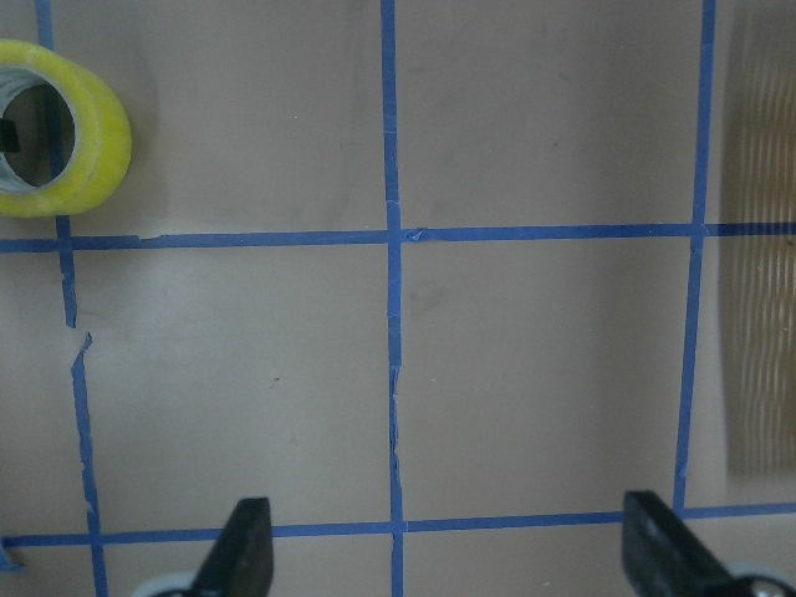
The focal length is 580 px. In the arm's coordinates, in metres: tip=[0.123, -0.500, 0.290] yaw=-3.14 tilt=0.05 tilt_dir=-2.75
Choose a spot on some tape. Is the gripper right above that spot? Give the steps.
Tape: pixel (95, 171)
Going straight down, the gripper lands at: (399, 338)
Error right in the image ≈ -0.199 m
Error up in the image ≈ 0.124 m
Image right, in the arm's axes = (cos(yaw), sin(yaw)) = (cos(-3.14), sin(-3.14)) = (-1.000, -0.002)
Image up, in the arm's axes = (-sin(yaw), cos(yaw)) = (0.002, -1.000)
Move = error right × image right + error up × image up = -0.199 × (-1.000, -0.002) + 0.124 × (0.002, -1.000) = (0.199, -0.124) m
New position = tip + move = (0.123, -0.500) + (0.199, -0.124) = (0.322, -0.624) m
Length of the move = √(0.199² + (-0.124)²) = 0.234 m
Lined up (within 0.02 m)? 0.234 ≥ 0.02, so no
